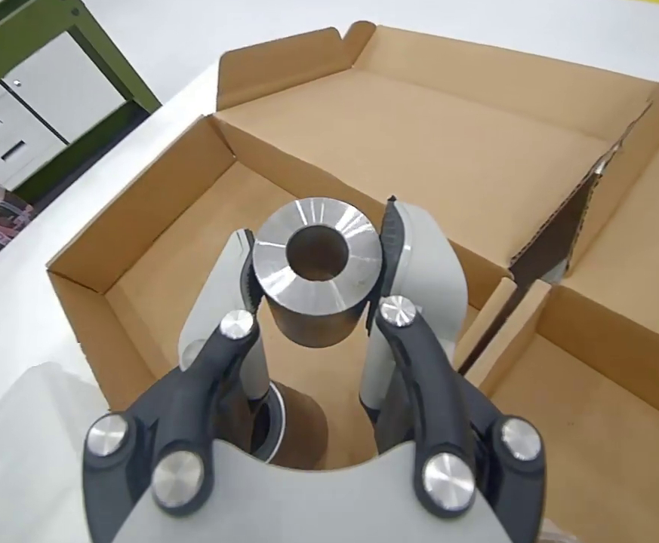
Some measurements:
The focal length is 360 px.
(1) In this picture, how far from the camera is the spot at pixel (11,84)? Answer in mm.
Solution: 1357 millimeters.
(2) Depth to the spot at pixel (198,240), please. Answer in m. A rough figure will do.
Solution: 0.36 meters.
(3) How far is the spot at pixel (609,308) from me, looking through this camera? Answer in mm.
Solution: 163 millimeters.
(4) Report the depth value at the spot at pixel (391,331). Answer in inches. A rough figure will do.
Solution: 3 inches.
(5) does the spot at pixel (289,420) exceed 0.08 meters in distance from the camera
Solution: Yes.
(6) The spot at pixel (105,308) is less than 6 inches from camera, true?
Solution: No.
